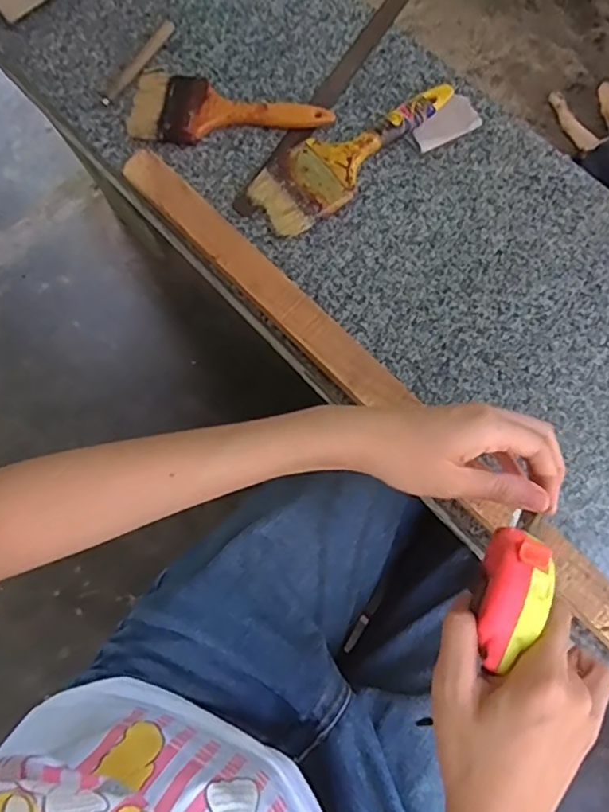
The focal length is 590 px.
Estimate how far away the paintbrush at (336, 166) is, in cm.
52.5
